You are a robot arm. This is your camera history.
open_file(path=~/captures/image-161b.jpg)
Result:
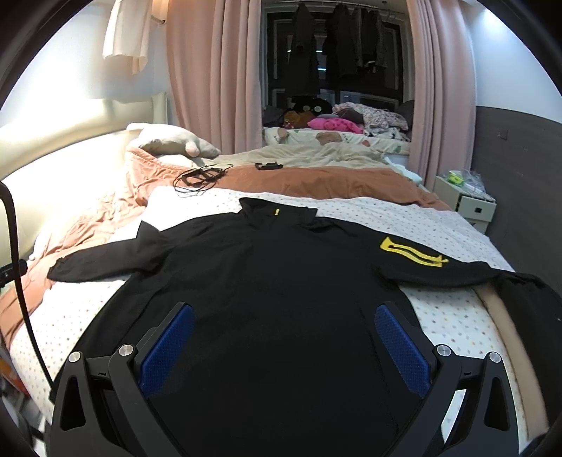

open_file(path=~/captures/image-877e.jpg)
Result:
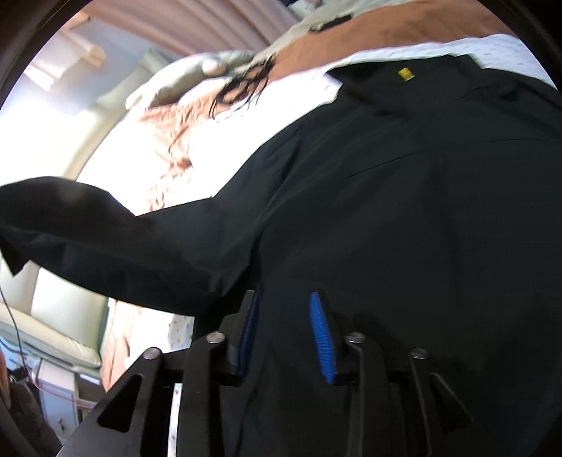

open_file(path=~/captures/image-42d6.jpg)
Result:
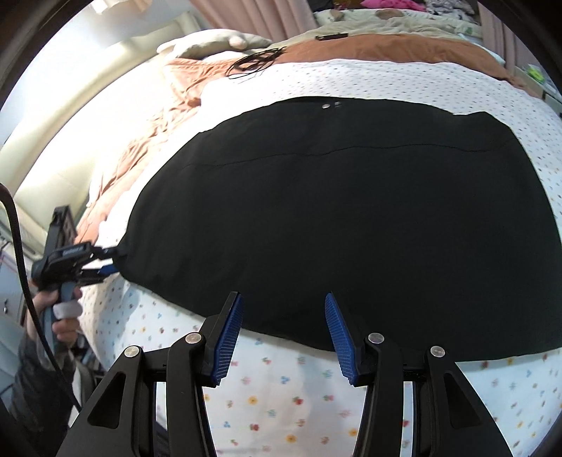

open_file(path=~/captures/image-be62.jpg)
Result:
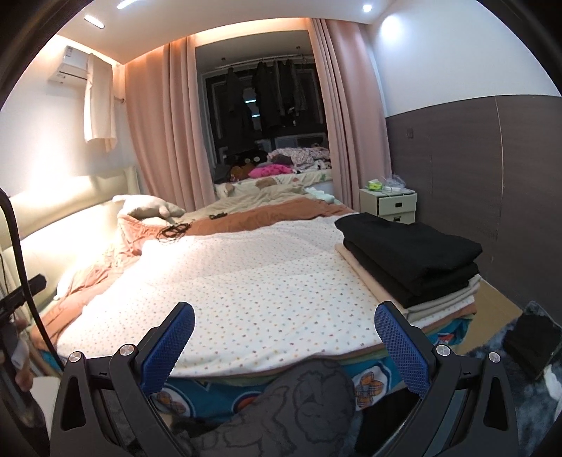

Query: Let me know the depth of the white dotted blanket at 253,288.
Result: ~66.4 centimetres.
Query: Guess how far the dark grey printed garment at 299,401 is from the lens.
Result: ~29.4 centimetres.
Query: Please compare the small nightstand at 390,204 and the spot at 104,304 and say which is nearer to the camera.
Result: The spot at 104,304.
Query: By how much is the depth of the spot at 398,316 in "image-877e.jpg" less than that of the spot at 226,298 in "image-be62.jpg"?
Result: 50.6 centimetres.
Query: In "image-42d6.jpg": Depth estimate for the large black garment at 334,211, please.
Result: ~20.5 centimetres.
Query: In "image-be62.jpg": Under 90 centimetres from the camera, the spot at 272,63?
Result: No.
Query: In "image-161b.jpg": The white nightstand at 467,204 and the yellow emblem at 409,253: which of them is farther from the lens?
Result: The white nightstand.
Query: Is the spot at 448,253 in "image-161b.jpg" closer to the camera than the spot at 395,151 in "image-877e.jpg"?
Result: No.
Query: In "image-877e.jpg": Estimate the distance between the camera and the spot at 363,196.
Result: ~18.2 centimetres.
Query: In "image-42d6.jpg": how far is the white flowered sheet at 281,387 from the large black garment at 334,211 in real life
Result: ~16.2 centimetres.
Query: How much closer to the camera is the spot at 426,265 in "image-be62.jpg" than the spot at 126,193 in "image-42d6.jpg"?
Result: 14.8 centimetres.
